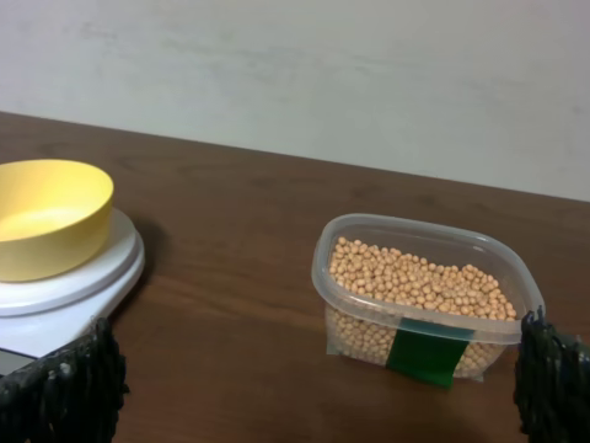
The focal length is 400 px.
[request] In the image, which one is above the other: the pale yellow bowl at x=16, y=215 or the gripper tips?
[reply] the pale yellow bowl at x=16, y=215
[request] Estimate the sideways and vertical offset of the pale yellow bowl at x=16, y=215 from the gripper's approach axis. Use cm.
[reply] left 23.7 cm, down 5.7 cm
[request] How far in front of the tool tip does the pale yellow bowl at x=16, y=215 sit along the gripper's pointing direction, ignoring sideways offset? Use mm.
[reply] approximately 214 mm
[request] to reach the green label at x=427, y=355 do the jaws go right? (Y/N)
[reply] Y
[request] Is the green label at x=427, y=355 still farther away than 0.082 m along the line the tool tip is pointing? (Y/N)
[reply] Y
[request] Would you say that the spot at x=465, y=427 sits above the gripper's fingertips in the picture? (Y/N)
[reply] N
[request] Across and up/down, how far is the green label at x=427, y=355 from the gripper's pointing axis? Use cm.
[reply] right 7.5 cm, down 12.0 cm
